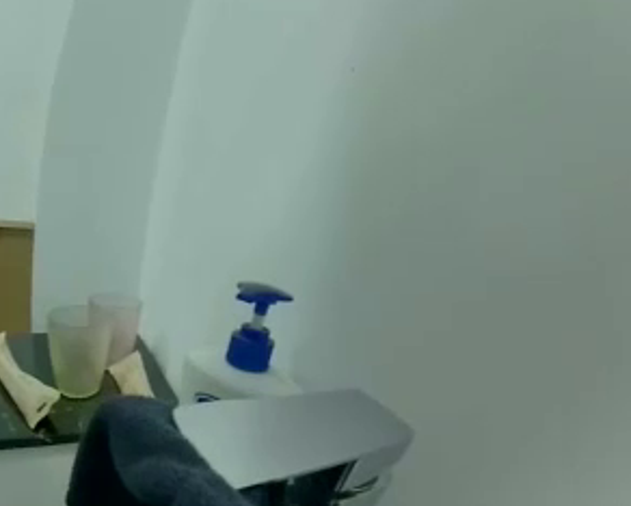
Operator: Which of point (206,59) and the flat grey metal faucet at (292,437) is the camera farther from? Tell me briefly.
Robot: The farther one is point (206,59).
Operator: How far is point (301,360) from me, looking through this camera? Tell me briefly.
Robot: 249mm, roughly.
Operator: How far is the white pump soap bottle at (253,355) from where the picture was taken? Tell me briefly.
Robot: Around 198mm.
